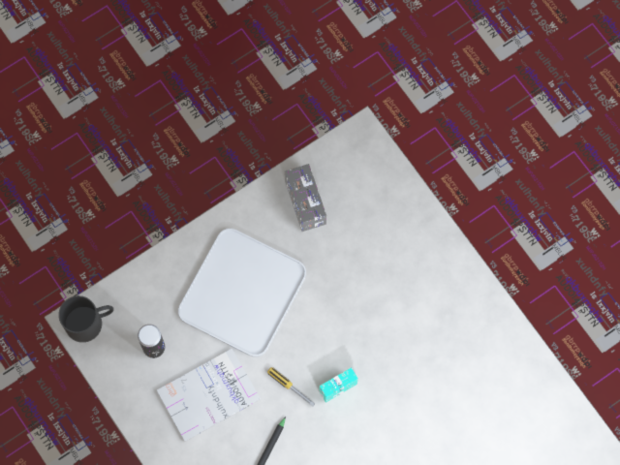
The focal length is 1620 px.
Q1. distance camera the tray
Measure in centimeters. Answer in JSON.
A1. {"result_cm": 385}

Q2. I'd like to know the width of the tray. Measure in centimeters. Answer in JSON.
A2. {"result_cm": 23}

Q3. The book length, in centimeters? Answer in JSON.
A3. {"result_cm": 20}

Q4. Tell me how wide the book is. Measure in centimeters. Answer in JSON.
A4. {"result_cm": 14}

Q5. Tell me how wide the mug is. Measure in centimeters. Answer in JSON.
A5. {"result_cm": 11}

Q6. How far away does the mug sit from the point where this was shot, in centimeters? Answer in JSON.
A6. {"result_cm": 383}

